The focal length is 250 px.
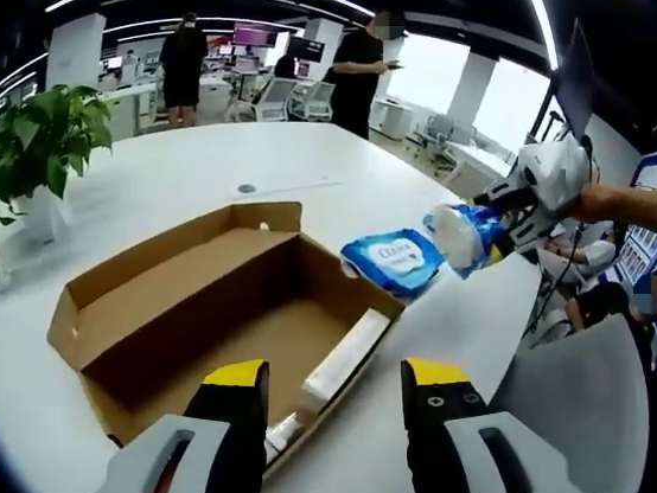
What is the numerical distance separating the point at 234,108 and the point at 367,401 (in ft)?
10.25

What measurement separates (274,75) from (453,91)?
3903 mm

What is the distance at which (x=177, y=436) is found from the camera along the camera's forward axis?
0.04 meters

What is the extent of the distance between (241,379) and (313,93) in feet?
11.59

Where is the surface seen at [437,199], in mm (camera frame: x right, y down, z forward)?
(342, -150, 733)

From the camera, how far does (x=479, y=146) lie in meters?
3.96

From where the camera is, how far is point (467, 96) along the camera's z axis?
379.2cm

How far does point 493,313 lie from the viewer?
0.39 meters

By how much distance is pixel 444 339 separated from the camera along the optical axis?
331 millimetres

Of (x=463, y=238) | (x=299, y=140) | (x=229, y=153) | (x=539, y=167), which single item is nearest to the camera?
(x=539, y=167)

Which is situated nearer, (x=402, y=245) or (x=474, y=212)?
(x=474, y=212)

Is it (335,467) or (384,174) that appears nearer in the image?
(335,467)

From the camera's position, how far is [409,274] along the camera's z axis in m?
0.38

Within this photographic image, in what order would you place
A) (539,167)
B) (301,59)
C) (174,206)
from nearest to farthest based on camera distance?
1. (539,167)
2. (174,206)
3. (301,59)

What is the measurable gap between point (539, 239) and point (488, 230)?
7.1cm

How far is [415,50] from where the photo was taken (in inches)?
161.96

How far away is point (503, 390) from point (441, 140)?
4627 mm

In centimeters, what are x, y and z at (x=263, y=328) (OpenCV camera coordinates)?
(-7.9, 10.0, 28.7)

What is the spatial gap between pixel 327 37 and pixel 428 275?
6.88 metres

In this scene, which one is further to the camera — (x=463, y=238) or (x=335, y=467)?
(x=463, y=238)

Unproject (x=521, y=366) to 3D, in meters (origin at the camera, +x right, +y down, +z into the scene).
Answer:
(0.323, 0.201, 0.292)

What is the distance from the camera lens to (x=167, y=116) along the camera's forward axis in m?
2.10

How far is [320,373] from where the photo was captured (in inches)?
7.82
